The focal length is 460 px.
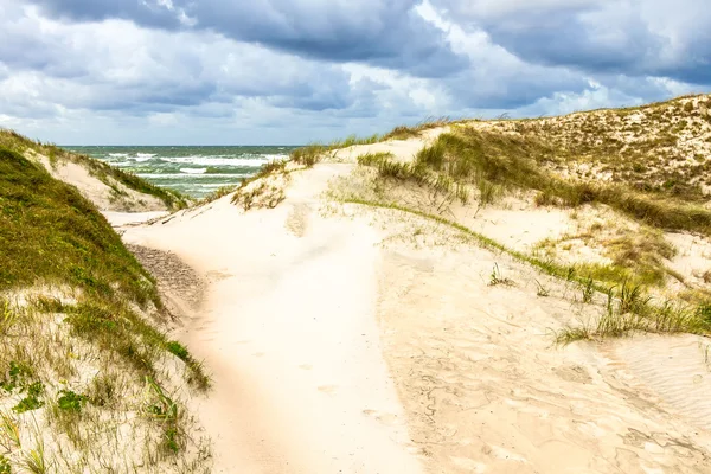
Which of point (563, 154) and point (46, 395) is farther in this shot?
point (563, 154)

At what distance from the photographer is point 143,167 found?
204 ft

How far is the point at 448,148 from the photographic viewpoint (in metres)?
20.5

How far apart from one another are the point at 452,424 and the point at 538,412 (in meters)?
1.04

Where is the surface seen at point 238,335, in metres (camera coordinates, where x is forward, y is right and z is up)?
(7.82, -1.97, -1.67)

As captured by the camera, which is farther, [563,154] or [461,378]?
[563,154]

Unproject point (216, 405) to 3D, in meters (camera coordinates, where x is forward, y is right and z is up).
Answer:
(5.24, -1.57, -1.91)

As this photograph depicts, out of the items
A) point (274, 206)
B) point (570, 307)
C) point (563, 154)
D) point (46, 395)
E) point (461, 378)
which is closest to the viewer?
point (46, 395)

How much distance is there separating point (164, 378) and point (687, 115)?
33.4m

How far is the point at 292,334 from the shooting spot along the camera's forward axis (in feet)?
25.2

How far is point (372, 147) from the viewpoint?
19.1 meters

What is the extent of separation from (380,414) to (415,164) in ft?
45.3

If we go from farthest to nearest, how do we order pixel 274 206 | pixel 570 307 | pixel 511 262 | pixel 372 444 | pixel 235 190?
pixel 235 190 > pixel 274 206 > pixel 511 262 > pixel 570 307 > pixel 372 444

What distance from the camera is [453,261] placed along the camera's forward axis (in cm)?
1004

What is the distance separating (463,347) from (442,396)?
1314 millimetres

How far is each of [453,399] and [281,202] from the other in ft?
31.4

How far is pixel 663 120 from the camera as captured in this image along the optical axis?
1117 inches

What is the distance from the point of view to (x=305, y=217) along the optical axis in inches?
513

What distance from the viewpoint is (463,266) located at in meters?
9.85

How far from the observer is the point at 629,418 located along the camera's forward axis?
5289 mm

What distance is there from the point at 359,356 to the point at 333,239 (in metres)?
5.14

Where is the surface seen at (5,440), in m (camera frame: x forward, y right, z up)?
(3.45, -2.61, -1.51)
